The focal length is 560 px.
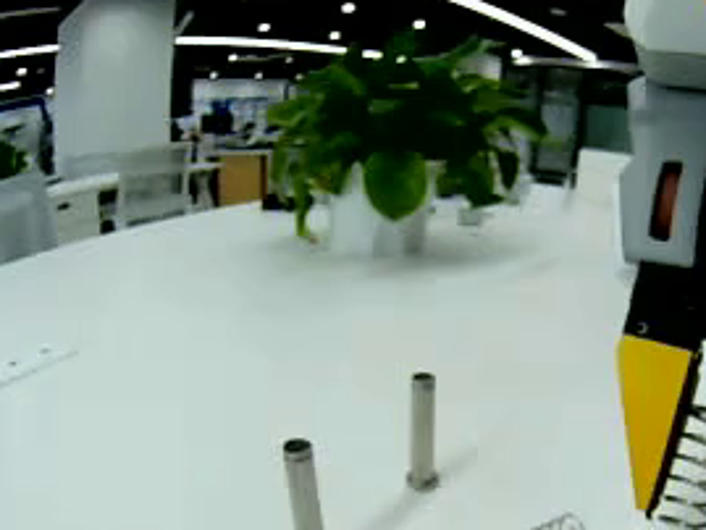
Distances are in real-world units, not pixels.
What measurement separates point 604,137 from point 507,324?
557.7 cm

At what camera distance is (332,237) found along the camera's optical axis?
77.9 cm

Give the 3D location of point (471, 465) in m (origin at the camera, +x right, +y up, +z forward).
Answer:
(0.062, -0.107, 0.279)

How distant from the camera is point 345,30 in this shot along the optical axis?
630.3 centimetres

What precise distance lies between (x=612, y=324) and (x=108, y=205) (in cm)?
287.1

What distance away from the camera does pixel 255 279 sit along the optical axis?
66.2cm

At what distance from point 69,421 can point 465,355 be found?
1.000ft

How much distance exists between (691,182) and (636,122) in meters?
0.03

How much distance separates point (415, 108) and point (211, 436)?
0.44 meters

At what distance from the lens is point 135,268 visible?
2.496 feet

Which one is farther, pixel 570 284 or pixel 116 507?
pixel 570 284

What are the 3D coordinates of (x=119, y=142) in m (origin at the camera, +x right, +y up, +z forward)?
(-2.259, 1.259, 4.953)

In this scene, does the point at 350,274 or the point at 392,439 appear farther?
the point at 350,274

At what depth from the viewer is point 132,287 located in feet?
2.18

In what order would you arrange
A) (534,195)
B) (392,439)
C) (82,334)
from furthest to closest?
(534,195) → (82,334) → (392,439)

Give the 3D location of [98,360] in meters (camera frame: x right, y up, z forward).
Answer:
(-0.224, -0.067, 0.445)

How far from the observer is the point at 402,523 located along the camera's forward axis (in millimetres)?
237

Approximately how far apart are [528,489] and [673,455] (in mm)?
146

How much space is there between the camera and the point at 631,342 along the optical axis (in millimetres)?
137

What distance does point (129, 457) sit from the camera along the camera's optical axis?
0.30 meters

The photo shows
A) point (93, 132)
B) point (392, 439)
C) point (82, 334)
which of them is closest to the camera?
point (392, 439)

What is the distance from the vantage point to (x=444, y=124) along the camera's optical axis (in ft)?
2.10

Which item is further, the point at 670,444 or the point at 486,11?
the point at 486,11
